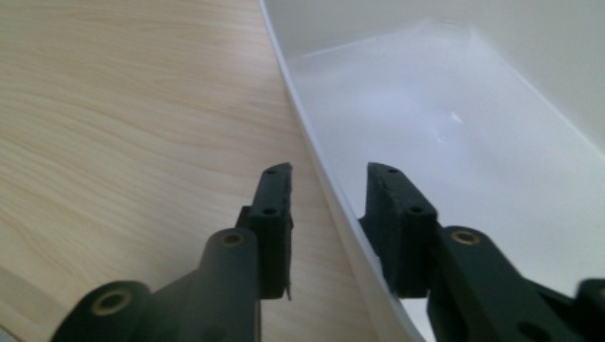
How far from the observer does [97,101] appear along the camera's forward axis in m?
0.273

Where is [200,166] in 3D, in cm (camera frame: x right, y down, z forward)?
(-7.4, -0.3, 22.5)

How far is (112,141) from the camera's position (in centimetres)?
24.5

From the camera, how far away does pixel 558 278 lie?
16.4 centimetres

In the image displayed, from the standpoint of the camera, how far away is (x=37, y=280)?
0.611 ft

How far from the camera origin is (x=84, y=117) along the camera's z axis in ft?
0.866

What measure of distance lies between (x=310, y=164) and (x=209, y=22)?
8.66 inches

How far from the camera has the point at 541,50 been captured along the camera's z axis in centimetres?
23.4

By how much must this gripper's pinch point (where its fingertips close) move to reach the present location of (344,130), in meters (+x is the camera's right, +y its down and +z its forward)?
(0.023, -0.036, 0.119)

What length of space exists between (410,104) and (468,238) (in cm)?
18.6

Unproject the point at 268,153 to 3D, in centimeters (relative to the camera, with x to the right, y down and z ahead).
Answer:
(-2.4, -1.3, 22.6)

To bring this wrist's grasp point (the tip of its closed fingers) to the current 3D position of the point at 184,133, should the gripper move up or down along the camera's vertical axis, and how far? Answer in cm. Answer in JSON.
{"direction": "up", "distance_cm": 3.6}

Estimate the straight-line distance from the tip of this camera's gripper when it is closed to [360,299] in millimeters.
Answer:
85

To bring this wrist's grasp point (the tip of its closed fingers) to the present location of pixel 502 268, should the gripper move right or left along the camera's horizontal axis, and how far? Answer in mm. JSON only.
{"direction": "right", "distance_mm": 31}

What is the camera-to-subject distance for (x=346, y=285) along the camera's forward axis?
17.0 cm

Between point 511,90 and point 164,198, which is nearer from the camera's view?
point 164,198

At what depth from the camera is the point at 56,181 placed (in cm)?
22.7

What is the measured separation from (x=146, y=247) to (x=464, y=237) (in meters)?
0.184

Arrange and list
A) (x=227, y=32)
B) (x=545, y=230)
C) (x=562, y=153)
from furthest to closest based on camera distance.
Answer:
1. (x=227, y=32)
2. (x=562, y=153)
3. (x=545, y=230)

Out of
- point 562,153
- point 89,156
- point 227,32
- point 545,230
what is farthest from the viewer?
point 227,32

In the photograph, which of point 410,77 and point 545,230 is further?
point 410,77

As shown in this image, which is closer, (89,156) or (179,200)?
(179,200)

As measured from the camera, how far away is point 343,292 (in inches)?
6.61

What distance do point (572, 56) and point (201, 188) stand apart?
278 millimetres

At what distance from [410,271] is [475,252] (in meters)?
0.017

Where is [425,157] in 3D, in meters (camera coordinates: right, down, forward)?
(0.085, -0.009, 0.213)

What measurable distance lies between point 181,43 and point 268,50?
93 millimetres
